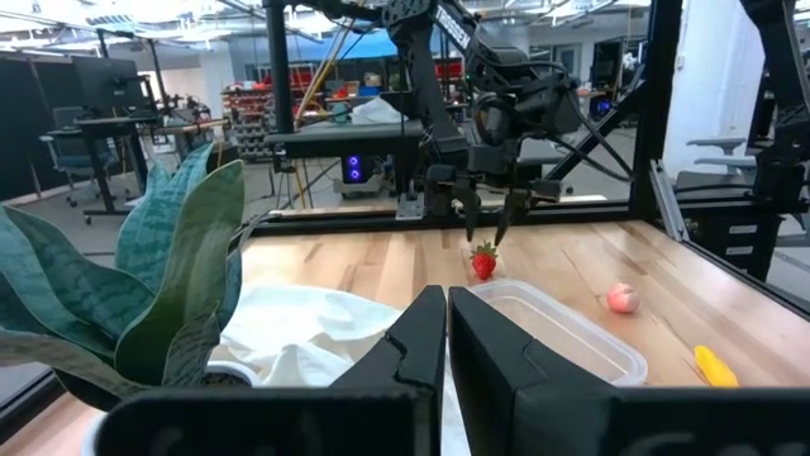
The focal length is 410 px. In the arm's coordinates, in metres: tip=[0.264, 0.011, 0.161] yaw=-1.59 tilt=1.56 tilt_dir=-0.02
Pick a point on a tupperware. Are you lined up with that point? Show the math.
Tupperware: pixel (556, 332)
Spot straight below the gripper: below the image
Error right in the image ≈ 0.118 m
Error up in the image ≈ 0.232 m
Image right, in the arm's axes = (cos(yaw), sin(yaw)) = (cos(-1.59), sin(-1.59)) = (-0.019, -1.000)
Image up, in the arm's axes = (-sin(yaw), cos(yaw)) = (1.000, -0.019)
Move = error right × image right + error up × image up = 0.118 × (-0.019, -1.000) + 0.232 × (1.000, -0.019) = (0.230, -0.122) m
New position = tip + move = (0.264, 0.011) + (0.230, -0.122) = (0.494, -0.111) m
Length of the move = √(0.230² + (-0.122)²) = 0.260 m
Lined up (within 0.02 m)? 0.260 ≥ 0.02, so no
